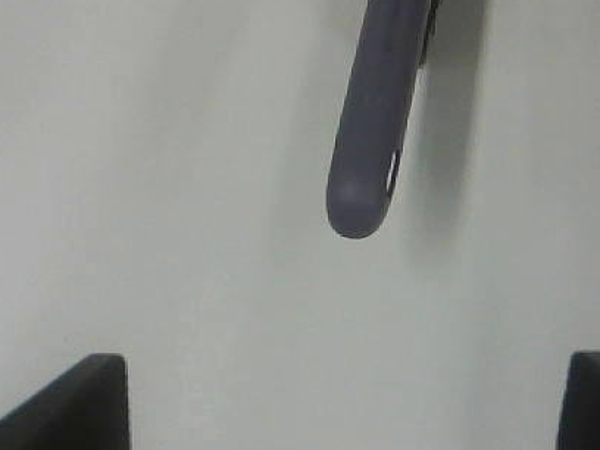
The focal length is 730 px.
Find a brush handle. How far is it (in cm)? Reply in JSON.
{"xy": [365, 162], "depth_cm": 29.7}
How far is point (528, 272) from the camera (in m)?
0.411
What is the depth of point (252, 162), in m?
0.435
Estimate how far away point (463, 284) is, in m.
0.411
